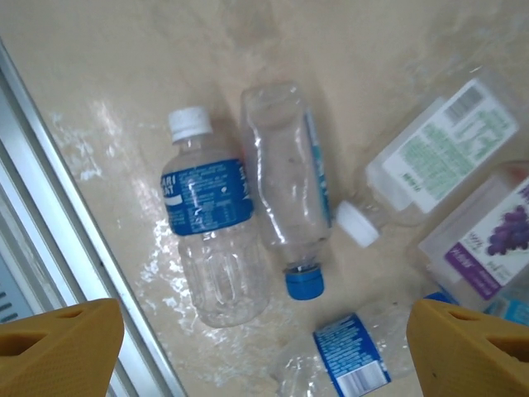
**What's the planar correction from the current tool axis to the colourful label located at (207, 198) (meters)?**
You'd move 0.040 m left and 0.029 m down.

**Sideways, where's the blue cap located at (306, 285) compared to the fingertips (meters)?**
0.031 m right, more or less.

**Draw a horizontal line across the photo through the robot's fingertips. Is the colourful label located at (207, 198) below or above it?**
The colourful label located at (207, 198) appears above the robot's fingertips in the photo.

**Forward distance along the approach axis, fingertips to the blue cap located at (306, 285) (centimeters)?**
12.4 cm in the pointing direction.

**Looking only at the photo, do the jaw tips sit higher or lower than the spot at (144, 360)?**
The jaw tips are higher in the photo.

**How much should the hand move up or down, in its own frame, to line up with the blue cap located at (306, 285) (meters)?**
Move the gripper 0.101 m down.

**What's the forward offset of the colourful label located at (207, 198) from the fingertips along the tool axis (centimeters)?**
Still 13.0 cm.

